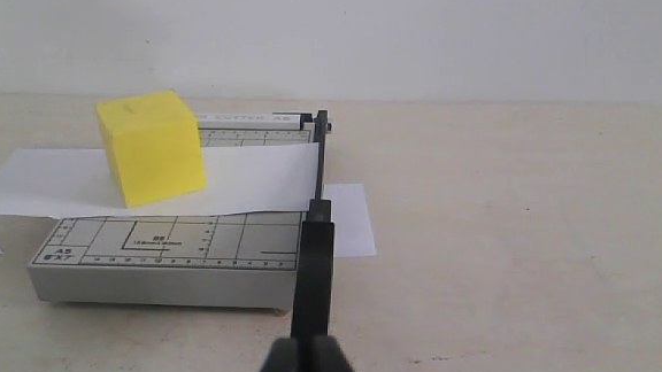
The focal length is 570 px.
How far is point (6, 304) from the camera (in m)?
0.40
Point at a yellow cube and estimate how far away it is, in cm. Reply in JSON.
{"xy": [149, 132], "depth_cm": 39.7}
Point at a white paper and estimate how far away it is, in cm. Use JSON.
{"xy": [353, 239], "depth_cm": 44.7}
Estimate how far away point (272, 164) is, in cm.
47.1
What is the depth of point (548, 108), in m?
0.64
